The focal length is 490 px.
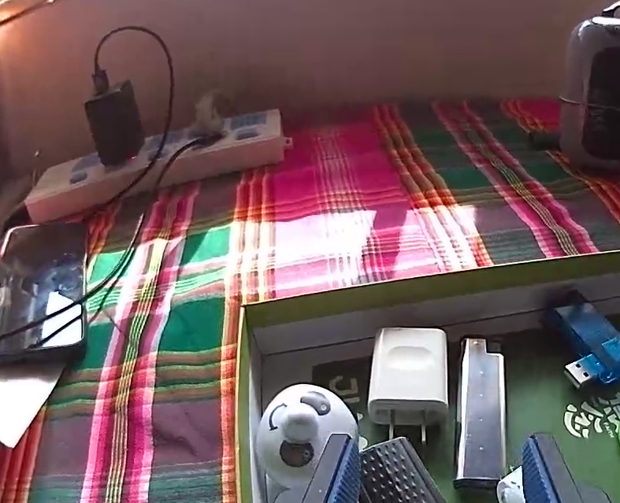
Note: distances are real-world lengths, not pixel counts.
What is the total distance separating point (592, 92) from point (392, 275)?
0.744 feet

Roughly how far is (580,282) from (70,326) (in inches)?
11.60

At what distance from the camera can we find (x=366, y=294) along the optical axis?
0.224m

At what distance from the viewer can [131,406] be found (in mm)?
227

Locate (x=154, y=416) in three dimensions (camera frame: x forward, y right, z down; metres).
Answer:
(0.221, -0.080, 0.076)

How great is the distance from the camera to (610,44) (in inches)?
11.83

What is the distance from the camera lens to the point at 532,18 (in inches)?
18.11

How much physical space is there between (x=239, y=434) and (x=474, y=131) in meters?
0.376

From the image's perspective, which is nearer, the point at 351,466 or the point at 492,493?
the point at 351,466

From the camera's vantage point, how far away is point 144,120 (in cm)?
52.6

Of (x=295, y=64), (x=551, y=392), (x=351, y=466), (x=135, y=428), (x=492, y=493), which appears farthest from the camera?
(x=295, y=64)

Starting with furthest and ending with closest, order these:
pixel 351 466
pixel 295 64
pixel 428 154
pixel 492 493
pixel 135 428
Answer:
1. pixel 295 64
2. pixel 428 154
3. pixel 135 428
4. pixel 492 493
5. pixel 351 466

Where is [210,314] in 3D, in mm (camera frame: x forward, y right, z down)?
(275, -58, 34)

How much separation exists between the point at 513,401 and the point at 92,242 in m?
0.333

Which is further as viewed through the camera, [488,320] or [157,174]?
[157,174]

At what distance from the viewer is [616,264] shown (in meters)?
0.220

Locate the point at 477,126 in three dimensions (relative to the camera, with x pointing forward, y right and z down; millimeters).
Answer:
(451, 159, -128)

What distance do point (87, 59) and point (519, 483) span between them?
569 mm

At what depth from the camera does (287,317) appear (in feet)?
0.750

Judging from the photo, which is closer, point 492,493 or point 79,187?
point 492,493

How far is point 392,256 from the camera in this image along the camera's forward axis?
11.58 inches

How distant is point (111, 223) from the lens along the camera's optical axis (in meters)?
0.387

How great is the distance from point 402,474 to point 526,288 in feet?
0.395
